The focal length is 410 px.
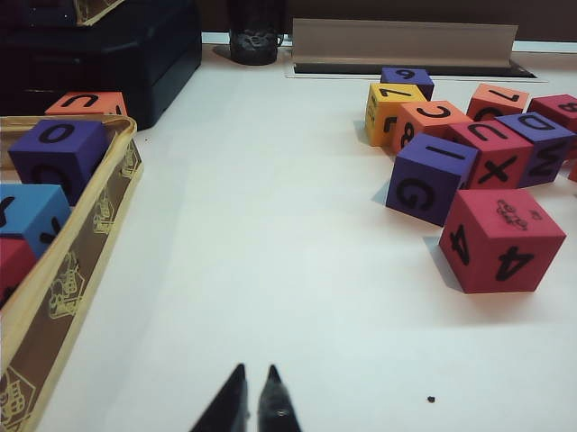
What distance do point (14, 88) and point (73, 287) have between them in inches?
10.57

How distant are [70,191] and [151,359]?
0.167 metres

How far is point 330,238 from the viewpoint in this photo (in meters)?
0.317

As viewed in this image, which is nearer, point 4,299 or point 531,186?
point 4,299

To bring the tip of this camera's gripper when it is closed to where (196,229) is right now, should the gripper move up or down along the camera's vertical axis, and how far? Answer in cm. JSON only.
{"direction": "up", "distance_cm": 2.9}

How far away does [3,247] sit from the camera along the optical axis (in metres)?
0.220

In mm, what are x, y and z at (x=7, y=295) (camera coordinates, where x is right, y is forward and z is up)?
(-150, 214, -41)

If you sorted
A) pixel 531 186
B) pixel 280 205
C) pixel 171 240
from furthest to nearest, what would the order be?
pixel 531 186, pixel 280 205, pixel 171 240

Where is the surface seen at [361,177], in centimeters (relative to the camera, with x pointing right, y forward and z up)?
(6.3, 38.9, 3.8)

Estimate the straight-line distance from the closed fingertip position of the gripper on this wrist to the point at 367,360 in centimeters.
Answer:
15.4

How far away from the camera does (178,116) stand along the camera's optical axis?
482 millimetres

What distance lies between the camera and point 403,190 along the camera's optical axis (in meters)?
0.335

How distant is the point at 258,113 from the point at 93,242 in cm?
27.7

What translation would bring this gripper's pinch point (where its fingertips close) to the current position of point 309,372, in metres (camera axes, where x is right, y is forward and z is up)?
(0.017, 0.132, -0.048)

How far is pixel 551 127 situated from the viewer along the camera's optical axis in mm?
374

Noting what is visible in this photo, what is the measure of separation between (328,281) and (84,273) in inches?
6.23

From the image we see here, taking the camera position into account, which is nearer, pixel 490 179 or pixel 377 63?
pixel 490 179

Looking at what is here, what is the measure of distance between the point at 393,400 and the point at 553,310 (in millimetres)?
132

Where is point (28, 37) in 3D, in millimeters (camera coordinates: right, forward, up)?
(-259, 396, 175)

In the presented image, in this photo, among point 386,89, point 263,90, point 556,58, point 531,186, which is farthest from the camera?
point 556,58

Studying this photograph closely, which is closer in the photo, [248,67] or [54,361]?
[54,361]

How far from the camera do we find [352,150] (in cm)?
43.1

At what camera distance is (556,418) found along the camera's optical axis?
0.210 meters

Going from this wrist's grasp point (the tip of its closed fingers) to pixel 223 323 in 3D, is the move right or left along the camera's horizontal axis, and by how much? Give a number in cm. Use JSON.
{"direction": "left", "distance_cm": 3.5}

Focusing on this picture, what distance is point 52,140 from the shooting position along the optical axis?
12.44 inches

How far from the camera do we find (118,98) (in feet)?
1.290

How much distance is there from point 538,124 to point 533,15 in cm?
44.8
